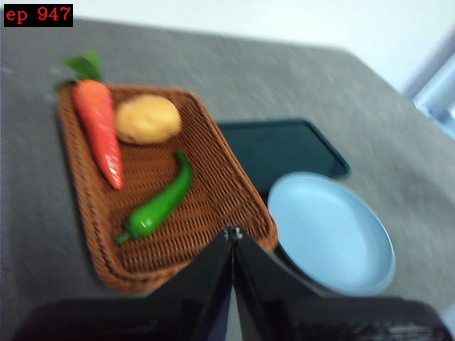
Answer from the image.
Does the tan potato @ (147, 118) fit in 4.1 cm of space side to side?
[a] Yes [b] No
b
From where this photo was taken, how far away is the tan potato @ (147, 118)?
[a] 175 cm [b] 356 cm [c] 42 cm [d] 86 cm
c
